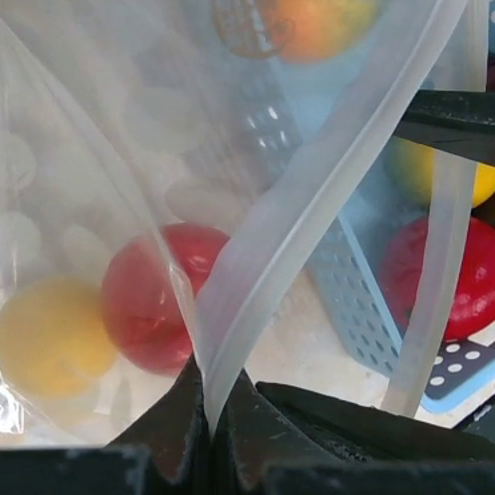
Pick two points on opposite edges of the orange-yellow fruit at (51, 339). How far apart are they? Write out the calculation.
True size: about 7.0 cm
Edges: (34, 282), (69, 397)
Size in the image = sqrt((69 - 34)^2 + (397 - 282)^2) = 120 px
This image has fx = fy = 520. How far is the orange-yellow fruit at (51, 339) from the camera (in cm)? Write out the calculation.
Depth = focal length * true size / size in the image = 520 * 7.0 / 120 = 30.3 cm
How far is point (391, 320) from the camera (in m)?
0.281
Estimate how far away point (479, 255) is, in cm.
30.1
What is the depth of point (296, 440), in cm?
8.7
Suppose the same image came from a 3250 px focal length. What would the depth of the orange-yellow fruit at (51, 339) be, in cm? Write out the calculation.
Depth = focal length * true size / size in the image = 3250 * 7.0 / 120 = 189.6 cm
